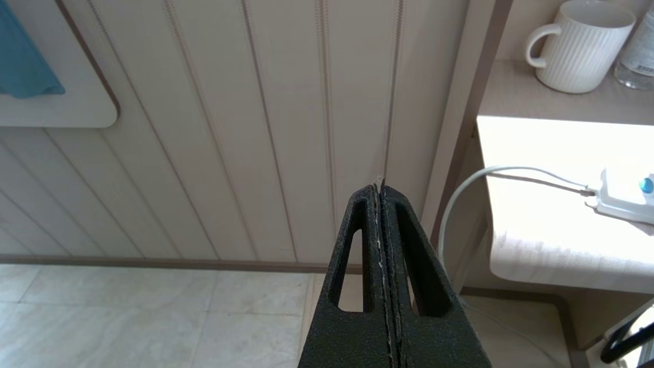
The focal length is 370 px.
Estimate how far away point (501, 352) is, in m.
0.92
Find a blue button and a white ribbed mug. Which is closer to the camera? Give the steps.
Blue button: pixel (645, 184), depth: about 35.2 cm
White ribbed mug: pixel (589, 30), depth: about 42.4 cm
Depths: 35.2 < 42.4
Closer to the camera: blue button
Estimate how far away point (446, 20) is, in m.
0.53
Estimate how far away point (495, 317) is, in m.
0.98
